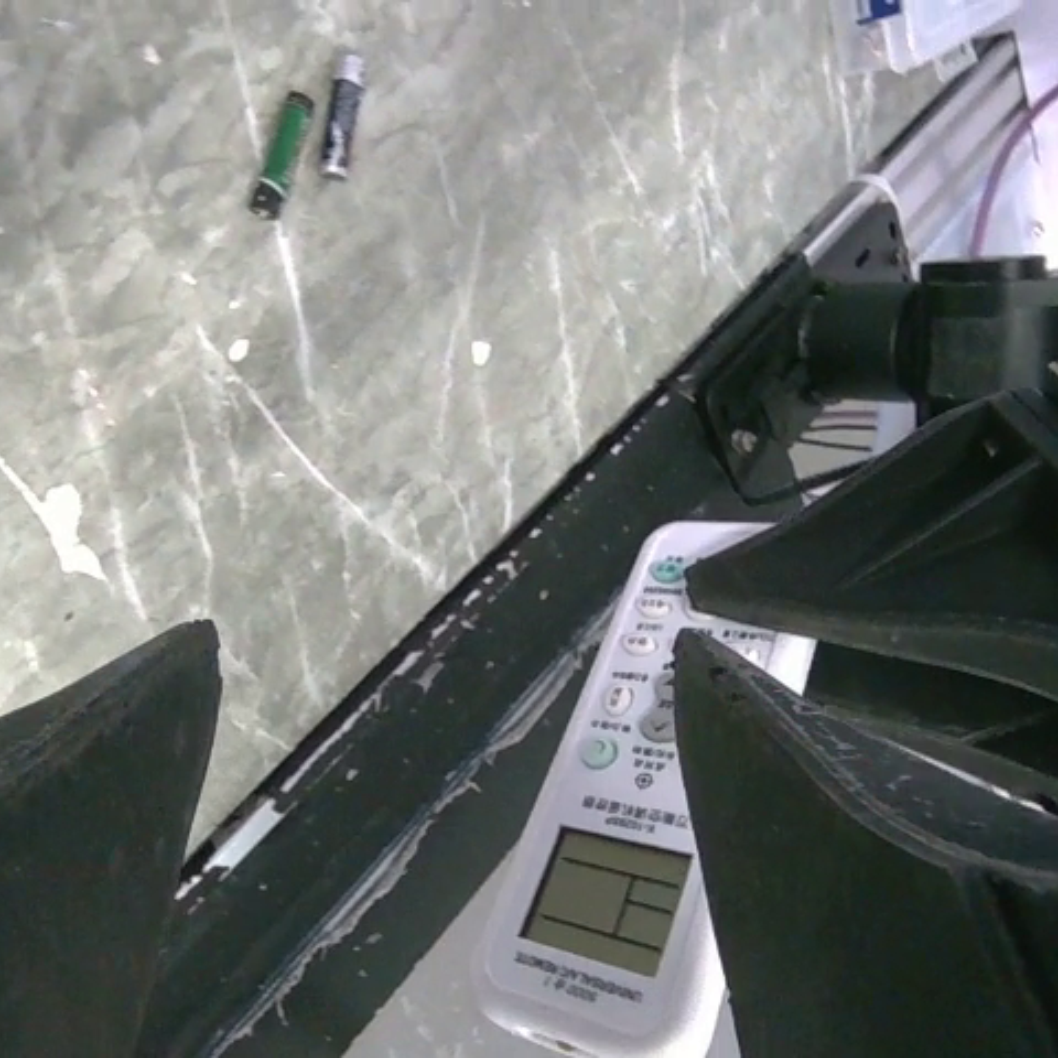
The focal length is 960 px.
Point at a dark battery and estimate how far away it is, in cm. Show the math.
Pixel: (344, 93)
Endpoints: (332, 176), (353, 54)
Span in pixels = sqrt((353 - 332)^2 + (176 - 54)^2) = 124 px
Physical span ≈ 4.4 cm
Depth = focal length * physical span / span in pixels = 960 * 4.4 / 124 = 34.1 cm
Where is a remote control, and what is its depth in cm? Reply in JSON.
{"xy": [598, 979], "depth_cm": 18.0}
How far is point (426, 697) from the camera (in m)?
0.403
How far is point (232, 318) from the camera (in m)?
0.326
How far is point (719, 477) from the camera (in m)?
0.501
